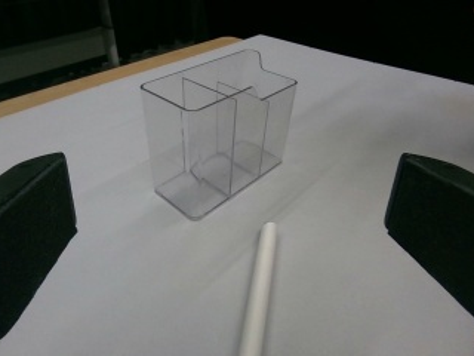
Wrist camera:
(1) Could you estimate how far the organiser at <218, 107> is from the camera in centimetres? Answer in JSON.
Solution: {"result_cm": 21.9}
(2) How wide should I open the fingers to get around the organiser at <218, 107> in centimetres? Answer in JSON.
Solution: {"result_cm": 13.4}
